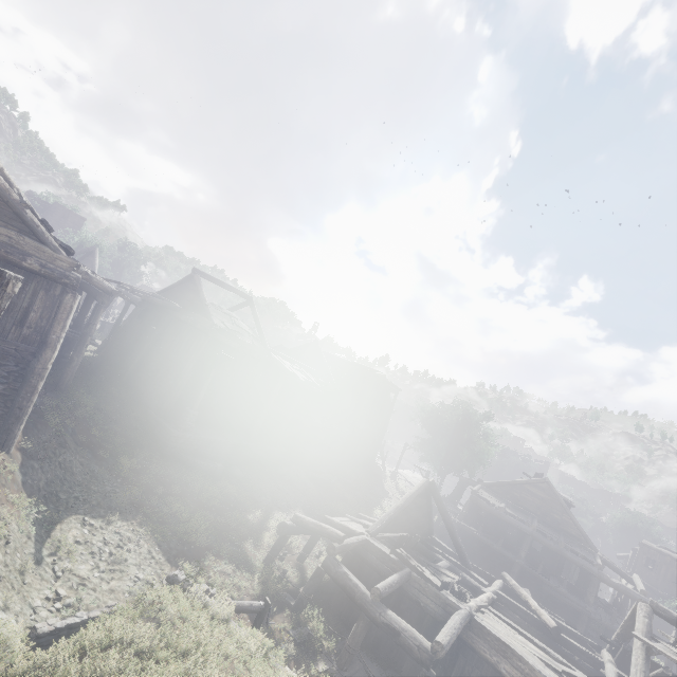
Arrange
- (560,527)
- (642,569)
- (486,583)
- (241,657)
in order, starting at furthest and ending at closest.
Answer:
(642,569) > (560,527) > (486,583) > (241,657)

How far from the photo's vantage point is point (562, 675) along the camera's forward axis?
431 inches

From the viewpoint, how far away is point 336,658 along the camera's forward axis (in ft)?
36.5

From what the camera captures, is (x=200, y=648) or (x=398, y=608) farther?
(x=398, y=608)

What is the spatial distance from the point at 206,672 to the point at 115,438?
13791 mm

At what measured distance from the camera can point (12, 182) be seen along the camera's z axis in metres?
12.3

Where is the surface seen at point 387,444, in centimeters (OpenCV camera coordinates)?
(1154, 2495, 7944)

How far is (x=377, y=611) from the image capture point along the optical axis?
11086 mm

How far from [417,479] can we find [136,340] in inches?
1719

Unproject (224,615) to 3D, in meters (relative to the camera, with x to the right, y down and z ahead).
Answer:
(-2.24, 5.45, 6.67)

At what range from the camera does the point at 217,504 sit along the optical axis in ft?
53.3

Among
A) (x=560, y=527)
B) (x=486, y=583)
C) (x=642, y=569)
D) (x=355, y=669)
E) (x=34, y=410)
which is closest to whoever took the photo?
(x=355, y=669)

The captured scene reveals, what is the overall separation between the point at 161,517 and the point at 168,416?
7.26 m

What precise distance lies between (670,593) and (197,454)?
3716cm

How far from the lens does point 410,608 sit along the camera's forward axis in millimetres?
12531

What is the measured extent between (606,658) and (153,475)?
21.3 metres

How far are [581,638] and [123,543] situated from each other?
814 inches

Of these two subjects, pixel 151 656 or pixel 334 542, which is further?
pixel 334 542

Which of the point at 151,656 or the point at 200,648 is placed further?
the point at 200,648

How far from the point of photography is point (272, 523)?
57.6 ft

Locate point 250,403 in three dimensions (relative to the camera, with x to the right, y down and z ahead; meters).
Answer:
(-6.25, 4.60, 23.95)

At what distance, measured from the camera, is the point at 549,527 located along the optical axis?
26.3m

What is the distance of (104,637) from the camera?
5.12 metres
